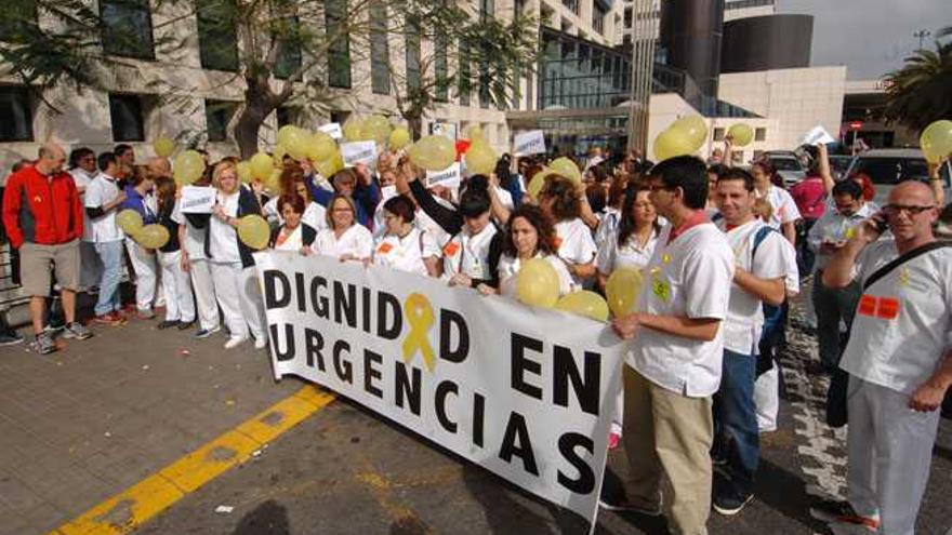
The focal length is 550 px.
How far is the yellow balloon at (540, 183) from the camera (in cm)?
497.3
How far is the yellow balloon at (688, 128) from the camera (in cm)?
393.4
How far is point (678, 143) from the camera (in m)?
3.791
